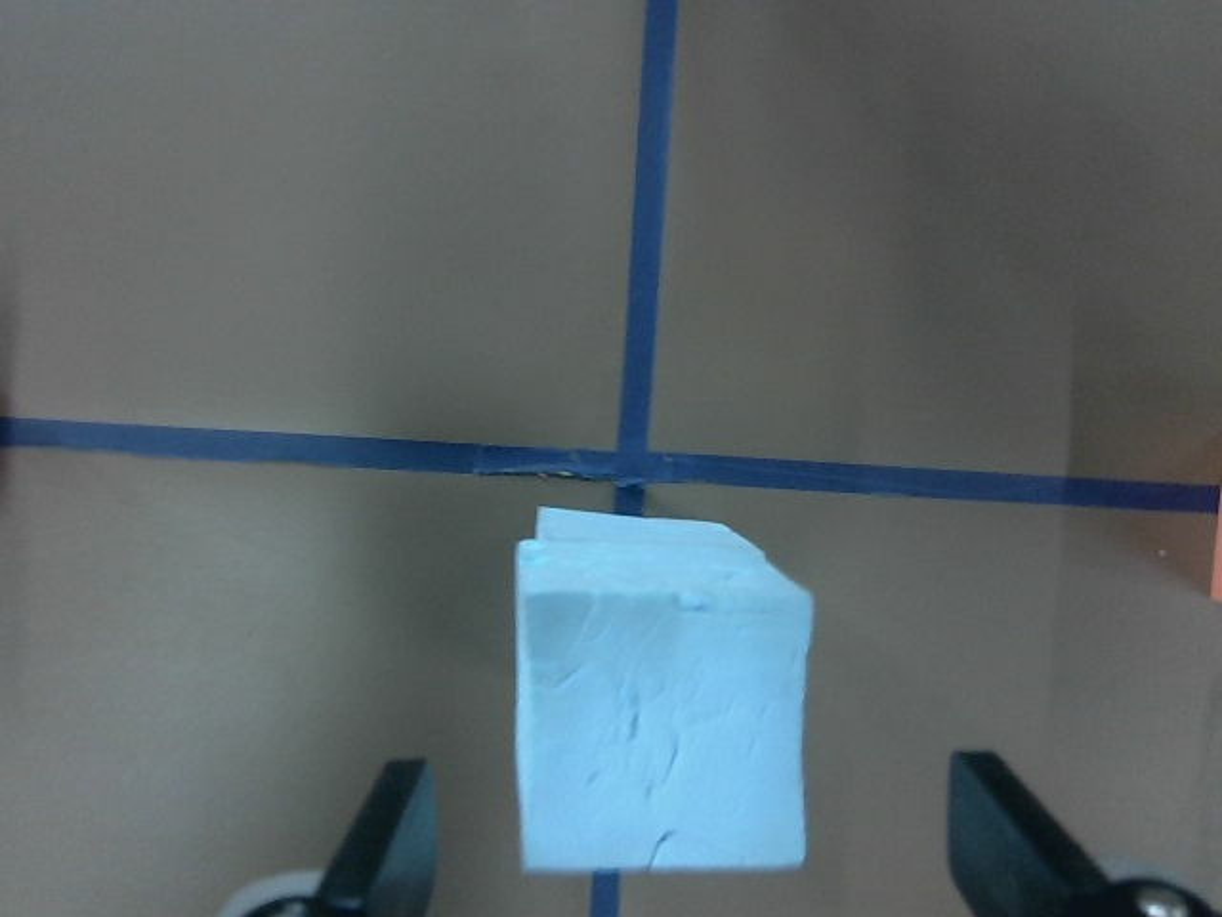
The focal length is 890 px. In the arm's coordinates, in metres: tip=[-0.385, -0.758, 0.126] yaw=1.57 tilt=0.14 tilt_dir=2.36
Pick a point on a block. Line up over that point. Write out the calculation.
Block: pixel (663, 639)
Where the gripper would land: (673, 754)
Gap right in the image ~ -0.001 m
Gap up in the image ~ 0.023 m
Image right, in the arm's axes = (cos(yaw), sin(yaw)) = (cos(1.57), sin(1.57)) = (0.001, 1.000)
Image up, in the arm's axes = (-sin(yaw), cos(yaw)) = (-1.000, 0.001)
Move = gap right * image right + gap up * image up = -0.001 * (0.001, 1.000) + 0.023 * (-1.000, 0.001) = (-0.023, -0.001) m
Goal = tip + move = (-0.385, -0.758) + (-0.023, -0.001) = (-0.408, -0.759) m
Length of the move = sqrt((-0.023)**2 + (-0.001)**2) = 0.023 m
Lined up before moving (within 0.02 m)? 0.023 >= 0.02, so no
